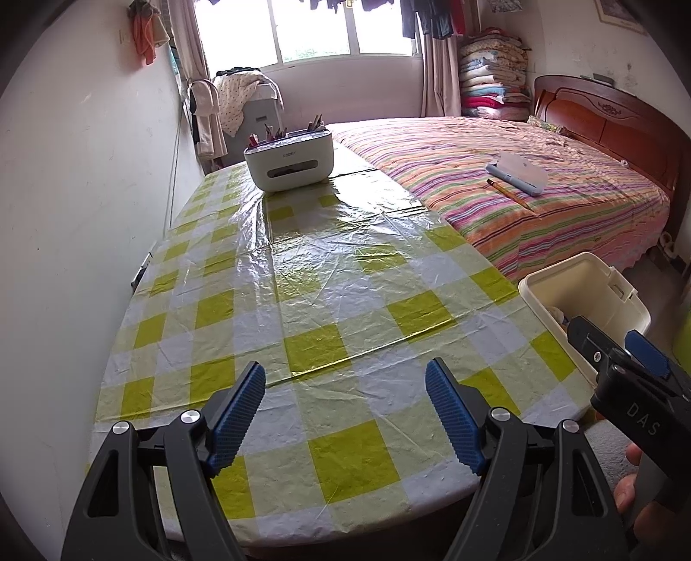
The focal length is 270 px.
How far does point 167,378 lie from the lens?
0.792 feet

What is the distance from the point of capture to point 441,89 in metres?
2.057

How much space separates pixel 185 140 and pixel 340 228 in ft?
4.625

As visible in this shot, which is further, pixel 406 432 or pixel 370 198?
pixel 370 198

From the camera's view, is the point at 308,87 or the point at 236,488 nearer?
the point at 236,488

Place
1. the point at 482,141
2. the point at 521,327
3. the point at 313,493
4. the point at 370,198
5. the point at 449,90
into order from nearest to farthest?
the point at 313,493 < the point at 521,327 < the point at 370,198 < the point at 482,141 < the point at 449,90

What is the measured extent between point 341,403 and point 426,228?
0.960ft

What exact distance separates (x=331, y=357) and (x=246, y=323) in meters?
0.114

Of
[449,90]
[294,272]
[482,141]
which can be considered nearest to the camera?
[294,272]

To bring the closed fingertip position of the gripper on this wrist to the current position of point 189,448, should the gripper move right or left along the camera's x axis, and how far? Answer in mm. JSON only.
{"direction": "left", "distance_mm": 43}

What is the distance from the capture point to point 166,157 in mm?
923

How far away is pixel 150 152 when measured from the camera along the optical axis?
2.502ft

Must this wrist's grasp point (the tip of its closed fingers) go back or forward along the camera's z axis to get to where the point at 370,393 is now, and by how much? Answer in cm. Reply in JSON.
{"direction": "forward", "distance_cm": 8.2}

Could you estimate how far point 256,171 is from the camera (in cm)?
52.1

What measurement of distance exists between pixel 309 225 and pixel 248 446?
1.171 feet

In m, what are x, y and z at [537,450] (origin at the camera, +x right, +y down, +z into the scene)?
(0.062, 0.051, 0.057)

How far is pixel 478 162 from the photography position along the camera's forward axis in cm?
59.1

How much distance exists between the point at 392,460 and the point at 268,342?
169 mm

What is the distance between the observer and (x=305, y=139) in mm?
502

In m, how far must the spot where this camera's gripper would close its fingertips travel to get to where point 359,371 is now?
0.106

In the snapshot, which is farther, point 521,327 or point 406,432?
point 521,327

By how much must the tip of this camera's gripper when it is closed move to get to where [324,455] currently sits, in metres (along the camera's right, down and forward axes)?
(-0.016, 0.090, 0.046)

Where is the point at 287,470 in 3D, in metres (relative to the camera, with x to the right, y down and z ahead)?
(-0.045, 0.137, 0.169)

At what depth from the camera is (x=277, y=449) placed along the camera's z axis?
183 millimetres

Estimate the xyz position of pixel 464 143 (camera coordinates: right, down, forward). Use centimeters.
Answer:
(43.6, -55.1, 78.9)

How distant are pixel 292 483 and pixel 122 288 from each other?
0.738m

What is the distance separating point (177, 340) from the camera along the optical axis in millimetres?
283
